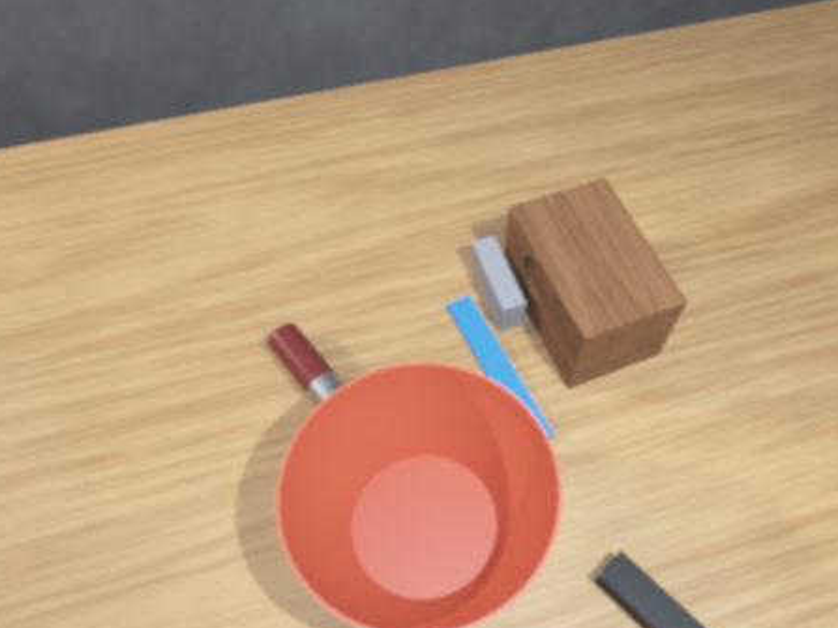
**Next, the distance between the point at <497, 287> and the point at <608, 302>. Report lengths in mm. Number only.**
76

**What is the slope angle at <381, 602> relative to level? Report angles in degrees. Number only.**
63

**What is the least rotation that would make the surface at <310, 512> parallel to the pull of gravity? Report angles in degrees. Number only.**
22

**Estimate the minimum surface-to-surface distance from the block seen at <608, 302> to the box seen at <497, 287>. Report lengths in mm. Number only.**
4

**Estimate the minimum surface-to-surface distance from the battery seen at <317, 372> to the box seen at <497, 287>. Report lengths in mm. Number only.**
101

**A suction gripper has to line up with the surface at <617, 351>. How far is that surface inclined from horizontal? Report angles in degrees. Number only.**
90

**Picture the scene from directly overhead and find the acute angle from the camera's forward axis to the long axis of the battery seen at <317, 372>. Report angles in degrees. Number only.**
35

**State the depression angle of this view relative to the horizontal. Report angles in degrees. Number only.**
58

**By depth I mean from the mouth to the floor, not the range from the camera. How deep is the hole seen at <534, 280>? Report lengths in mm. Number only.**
5

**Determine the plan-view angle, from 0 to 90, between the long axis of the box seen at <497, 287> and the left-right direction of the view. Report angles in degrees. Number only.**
72

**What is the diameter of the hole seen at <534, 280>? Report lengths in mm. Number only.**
31

